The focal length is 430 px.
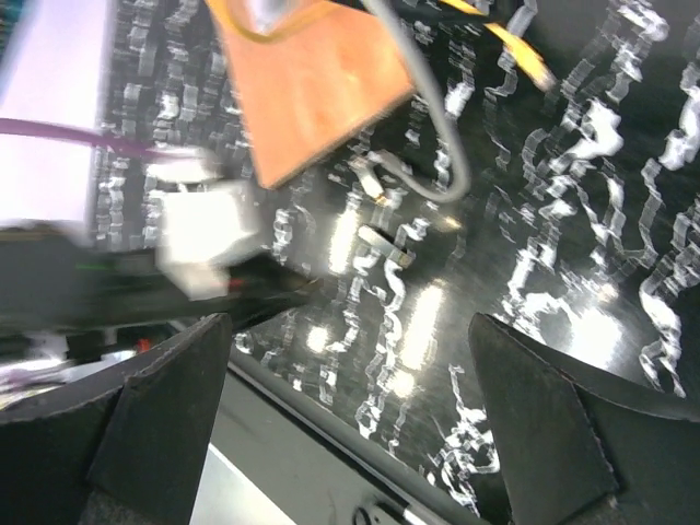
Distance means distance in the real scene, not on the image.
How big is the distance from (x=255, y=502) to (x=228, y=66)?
59.3 cm

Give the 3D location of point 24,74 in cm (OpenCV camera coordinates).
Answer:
(-57.7, -33.7, 74.2)

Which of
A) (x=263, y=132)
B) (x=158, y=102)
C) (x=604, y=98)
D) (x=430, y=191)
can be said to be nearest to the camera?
(x=604, y=98)

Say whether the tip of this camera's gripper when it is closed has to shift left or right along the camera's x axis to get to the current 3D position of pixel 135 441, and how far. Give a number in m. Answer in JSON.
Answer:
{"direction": "left", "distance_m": 0.042}

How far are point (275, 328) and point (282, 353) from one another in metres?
0.033

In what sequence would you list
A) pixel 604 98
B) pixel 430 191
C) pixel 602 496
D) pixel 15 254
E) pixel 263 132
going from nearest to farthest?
pixel 602 496, pixel 15 254, pixel 604 98, pixel 430 191, pixel 263 132

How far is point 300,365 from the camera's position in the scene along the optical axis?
52.0cm

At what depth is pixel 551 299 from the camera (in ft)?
1.147

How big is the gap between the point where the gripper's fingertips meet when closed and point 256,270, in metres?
0.193

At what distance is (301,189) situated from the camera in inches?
19.98

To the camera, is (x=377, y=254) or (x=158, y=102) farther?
(x=158, y=102)

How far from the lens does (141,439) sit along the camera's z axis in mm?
87

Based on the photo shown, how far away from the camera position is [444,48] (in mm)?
395

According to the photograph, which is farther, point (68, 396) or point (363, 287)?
point (363, 287)

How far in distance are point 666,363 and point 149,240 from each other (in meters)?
0.709

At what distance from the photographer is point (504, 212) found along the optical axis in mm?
370

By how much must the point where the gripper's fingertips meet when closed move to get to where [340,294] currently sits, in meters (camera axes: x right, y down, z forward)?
(-0.013, 0.011, 0.329)

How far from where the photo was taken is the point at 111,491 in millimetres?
76

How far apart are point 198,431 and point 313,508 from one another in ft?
1.520

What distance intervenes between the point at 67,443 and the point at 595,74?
0.388m

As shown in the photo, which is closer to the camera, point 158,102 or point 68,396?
point 68,396

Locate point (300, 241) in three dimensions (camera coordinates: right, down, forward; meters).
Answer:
(-0.064, -0.031, 0.512)

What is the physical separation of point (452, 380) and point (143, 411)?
0.353 m

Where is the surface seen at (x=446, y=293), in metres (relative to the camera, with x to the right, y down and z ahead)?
(0.087, 0.025, 0.404)

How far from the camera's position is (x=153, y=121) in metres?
0.692

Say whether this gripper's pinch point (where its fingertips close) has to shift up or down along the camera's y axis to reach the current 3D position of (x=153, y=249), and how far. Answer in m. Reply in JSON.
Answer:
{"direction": "up", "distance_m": 0.032}

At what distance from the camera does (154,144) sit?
0.693m
